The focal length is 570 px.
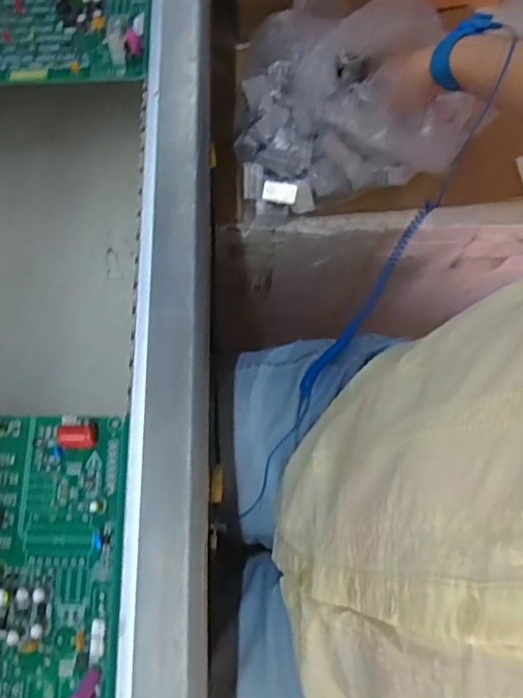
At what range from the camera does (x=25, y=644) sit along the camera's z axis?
0.32m

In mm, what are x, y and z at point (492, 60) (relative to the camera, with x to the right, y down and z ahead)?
(198, -251, 499)

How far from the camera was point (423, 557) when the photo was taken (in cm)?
27.9

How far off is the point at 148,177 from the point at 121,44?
12.3 cm

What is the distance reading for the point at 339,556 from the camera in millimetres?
381

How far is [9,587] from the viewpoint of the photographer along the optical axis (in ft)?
1.09

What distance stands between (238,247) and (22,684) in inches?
19.40

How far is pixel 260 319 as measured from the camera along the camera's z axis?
0.87 metres

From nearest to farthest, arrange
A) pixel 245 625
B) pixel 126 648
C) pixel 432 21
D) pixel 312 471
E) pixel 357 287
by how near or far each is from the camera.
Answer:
pixel 126 648
pixel 312 471
pixel 245 625
pixel 432 21
pixel 357 287

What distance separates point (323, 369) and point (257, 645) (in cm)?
23.7

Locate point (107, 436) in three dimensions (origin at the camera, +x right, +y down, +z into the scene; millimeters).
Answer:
(-101, 56, 363)

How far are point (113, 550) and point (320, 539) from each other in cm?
14.5

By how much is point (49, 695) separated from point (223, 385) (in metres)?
0.30

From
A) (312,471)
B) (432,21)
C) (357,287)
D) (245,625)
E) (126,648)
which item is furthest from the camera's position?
(357,287)

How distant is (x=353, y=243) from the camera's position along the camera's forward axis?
0.69m

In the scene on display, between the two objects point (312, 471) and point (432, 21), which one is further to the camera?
point (432, 21)

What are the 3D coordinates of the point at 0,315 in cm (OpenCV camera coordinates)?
(-23.5, -3.0, 48.6)

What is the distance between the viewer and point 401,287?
800mm

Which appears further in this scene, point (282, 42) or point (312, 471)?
point (282, 42)

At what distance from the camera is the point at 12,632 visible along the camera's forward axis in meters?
0.32

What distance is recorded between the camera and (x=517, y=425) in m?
0.25

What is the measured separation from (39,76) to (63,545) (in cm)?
36.4

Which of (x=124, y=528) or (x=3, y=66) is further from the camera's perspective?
(x=3, y=66)
